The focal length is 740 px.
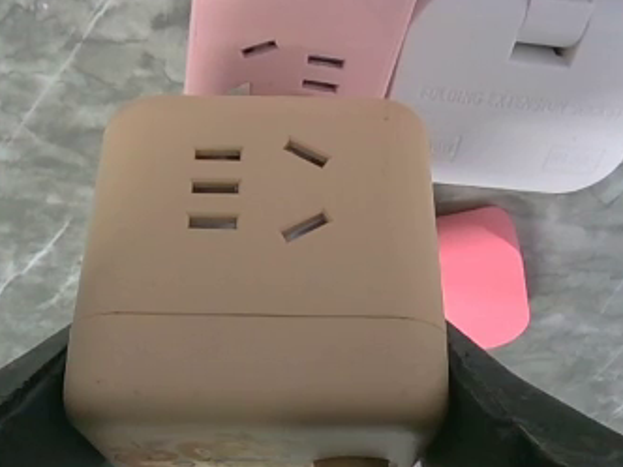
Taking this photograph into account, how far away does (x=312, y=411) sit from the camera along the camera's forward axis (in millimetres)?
102

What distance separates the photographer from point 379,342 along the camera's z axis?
4.15 inches

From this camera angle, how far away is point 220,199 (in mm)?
115

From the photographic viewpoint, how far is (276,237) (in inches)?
4.41

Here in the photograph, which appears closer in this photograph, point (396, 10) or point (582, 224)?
point (396, 10)

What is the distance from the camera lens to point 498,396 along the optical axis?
0.323 ft

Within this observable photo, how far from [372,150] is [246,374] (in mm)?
42

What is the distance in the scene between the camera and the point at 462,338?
0.126 meters

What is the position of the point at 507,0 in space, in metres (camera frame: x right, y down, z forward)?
(0.042, -0.050, 0.161)

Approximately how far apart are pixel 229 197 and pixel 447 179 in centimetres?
9.5

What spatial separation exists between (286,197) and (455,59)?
0.074 meters

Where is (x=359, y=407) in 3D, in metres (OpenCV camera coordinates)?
(0.007, 0.024, 0.102)

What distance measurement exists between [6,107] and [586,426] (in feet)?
0.552

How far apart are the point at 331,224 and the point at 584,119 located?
9.7 centimetres

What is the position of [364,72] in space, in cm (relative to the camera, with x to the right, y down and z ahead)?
(1.1, -3.4, 15.8)

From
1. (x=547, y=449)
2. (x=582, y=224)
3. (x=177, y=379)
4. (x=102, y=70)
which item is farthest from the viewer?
(x=582, y=224)

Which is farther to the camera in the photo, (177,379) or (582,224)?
(582,224)

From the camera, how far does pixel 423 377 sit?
10.5cm

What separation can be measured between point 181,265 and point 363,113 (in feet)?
0.132

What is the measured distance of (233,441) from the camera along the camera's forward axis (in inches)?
4.29

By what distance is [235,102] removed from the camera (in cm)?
12.5

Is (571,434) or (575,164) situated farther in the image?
(575,164)

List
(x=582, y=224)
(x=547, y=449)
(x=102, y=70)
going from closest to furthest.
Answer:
1. (x=547, y=449)
2. (x=102, y=70)
3. (x=582, y=224)
